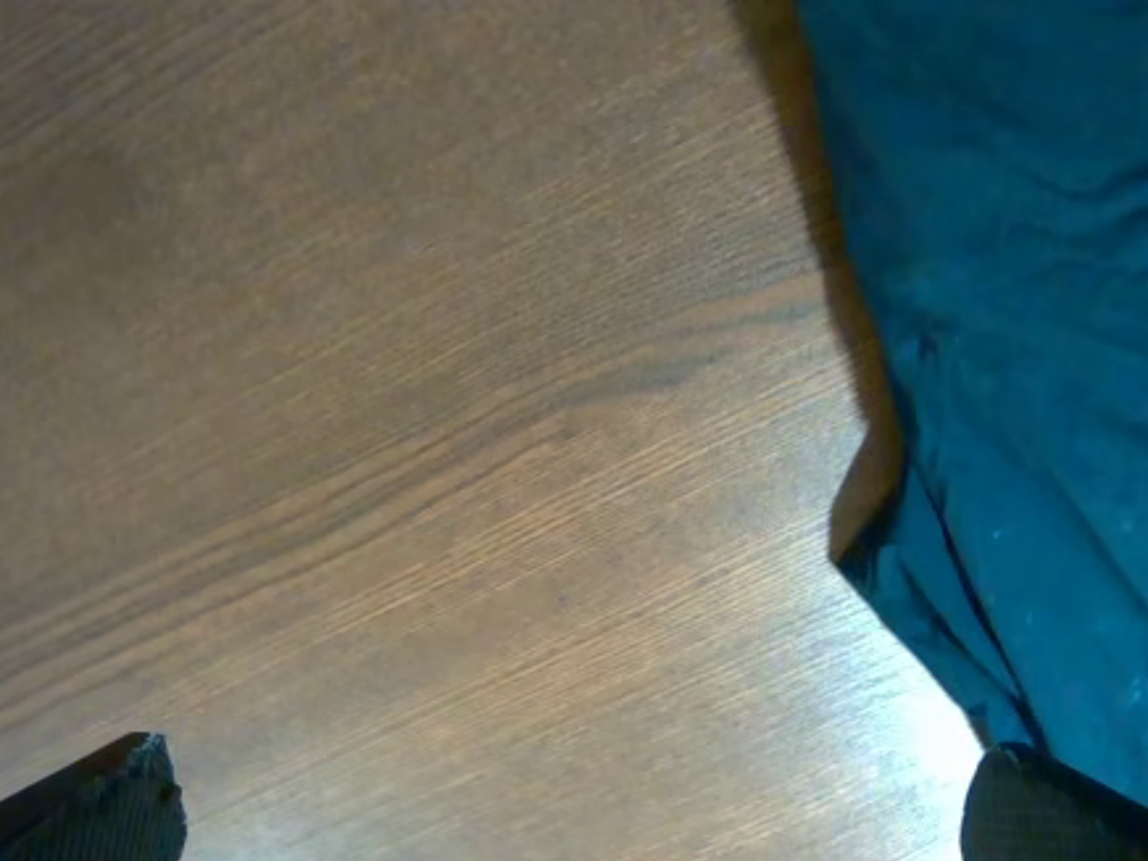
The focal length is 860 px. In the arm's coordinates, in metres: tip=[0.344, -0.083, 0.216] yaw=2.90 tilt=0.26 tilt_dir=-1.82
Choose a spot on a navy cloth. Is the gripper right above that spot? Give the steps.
Navy cloth: pixel (1125, 169)
Spot straight below the gripper: (573, 461)
Offset right in the picture ~ 0.172 m
Offset up in the picture ~ 0.099 m
Picture right, in the arm's axes = (cos(yaw), sin(yaw)) = (cos(2.90), sin(2.90)) = (-0.971, 0.239)
Picture up, in the arm's axes = (-sin(yaw), cos(yaw)) = (-0.239, -0.971)
Move = offset right * picture right + offset up * picture up = 0.172 * (-0.971, 0.239) + 0.099 * (-0.239, -0.971) = (-0.191, -0.055) m
New position = tip + move = (0.344, -0.083) + (-0.191, -0.055) = (0.153, -0.138) m
Distance to move = sqrt((-0.191)**2 + (-0.055)**2) = 0.199 m
Lined up (within 0.02 m)? 0.199 >= 0.02, so no
